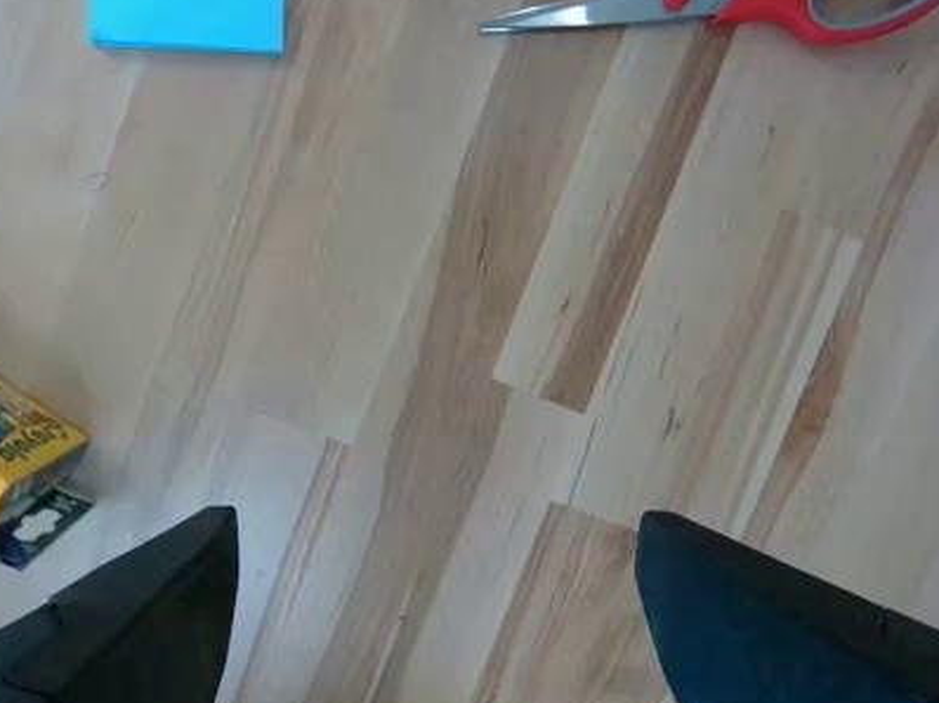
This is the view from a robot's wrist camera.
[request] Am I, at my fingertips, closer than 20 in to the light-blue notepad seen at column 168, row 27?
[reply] Yes.
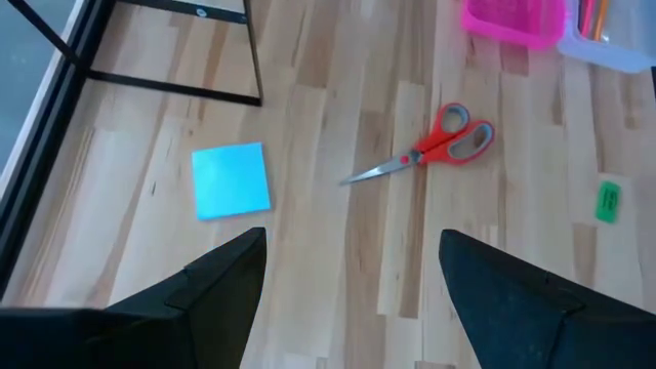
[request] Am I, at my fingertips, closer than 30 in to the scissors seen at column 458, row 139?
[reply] Yes.
